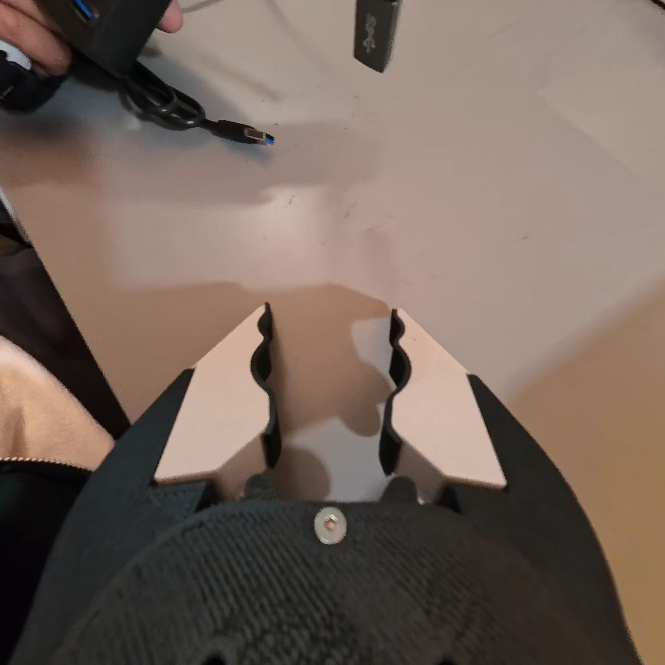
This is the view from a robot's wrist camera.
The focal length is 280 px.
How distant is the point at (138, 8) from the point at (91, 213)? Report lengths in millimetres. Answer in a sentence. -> A string stretched from the point at (91, 213) to the point at (138, 8) would measure 103 mm.
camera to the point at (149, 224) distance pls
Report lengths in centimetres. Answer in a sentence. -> Looking through the camera, the point at (149, 224) is about 16.6 cm away.
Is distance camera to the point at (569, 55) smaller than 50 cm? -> Yes
